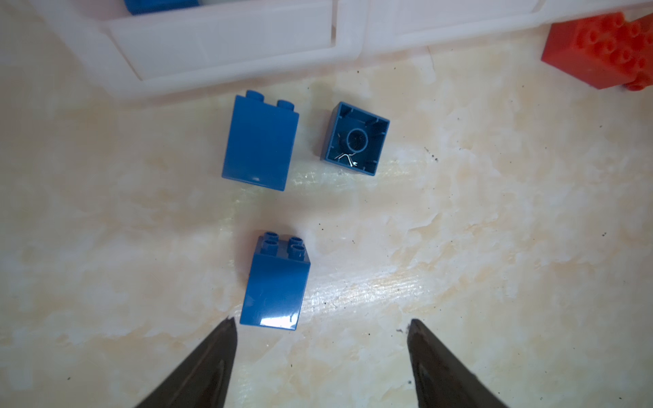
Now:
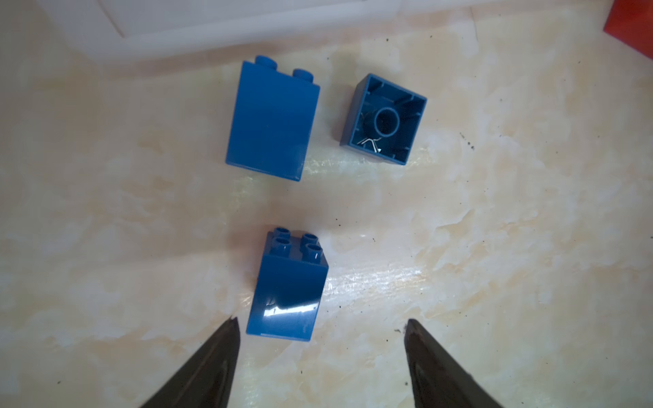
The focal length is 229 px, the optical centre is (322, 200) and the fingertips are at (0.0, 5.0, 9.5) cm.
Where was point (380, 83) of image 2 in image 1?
[349, 109]
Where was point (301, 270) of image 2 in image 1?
[287, 267]
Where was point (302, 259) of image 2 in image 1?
[288, 258]
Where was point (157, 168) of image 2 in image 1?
[161, 182]
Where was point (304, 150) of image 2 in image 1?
[287, 165]
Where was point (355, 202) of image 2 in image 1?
[335, 208]
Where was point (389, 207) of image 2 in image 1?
[366, 212]
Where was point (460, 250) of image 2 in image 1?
[431, 250]
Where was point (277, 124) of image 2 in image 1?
[264, 145]
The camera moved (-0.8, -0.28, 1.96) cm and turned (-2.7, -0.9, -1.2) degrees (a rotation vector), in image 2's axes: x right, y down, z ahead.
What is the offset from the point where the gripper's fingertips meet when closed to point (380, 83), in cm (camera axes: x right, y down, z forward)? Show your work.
Match in image 1: (349, 109)
Lens distortion: small
Corrected for the turn = (349, 109) rotated by (2.7, 0.9, 1.2) degrees = (355, 97)
Parallax in x = 355 - 380 = -25 px
Pixels from centre = 355 - 322 = 33 px
Depth = (focal length × move right - pixels from centre × move ahead) / parallax = (229 × (-0.8) - 33 × 1.96) / (-25) = (-183.2 - 64.68) / (-25) = -247.88 / (-25) = 9.9 cm
Right of the camera ≈ 2.5 cm
Down from the camera ≈ -4.8 cm
Offset = (right, down, depth) - fingertips = (2.5, -4.8, 9.9) - (0.0, 5.0, 9.5) = (2.5, -9.8, 0.4) cm
Between the fingers? no
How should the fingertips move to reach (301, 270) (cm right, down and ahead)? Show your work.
Match in image 1: (287, 267)
Lens distortion: small, but non-square pixels can throw off triangulation
Estimated depth ≈ 10.4 cm
Right of the camera ≈ -1.0 cm
Down from the camera ≈ 3.0 cm
Offset = (right, down, depth) - fingertips = (-1.0, 3.0, 10.4) - (0.0, 5.0, 9.5) = (-1.0, -2.0, 0.9) cm
Between the fingers? no
